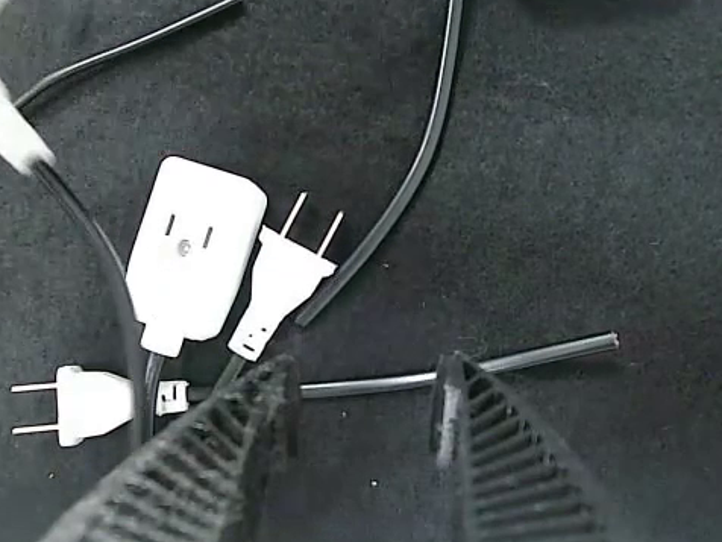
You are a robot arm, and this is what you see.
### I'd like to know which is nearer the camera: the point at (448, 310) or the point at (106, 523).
The point at (106, 523) sits closer.

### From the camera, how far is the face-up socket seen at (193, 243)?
8 inches or so.

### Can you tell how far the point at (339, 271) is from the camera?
Approximately 8 inches.

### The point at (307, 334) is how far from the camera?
Roughly 8 inches from the viewpoint.

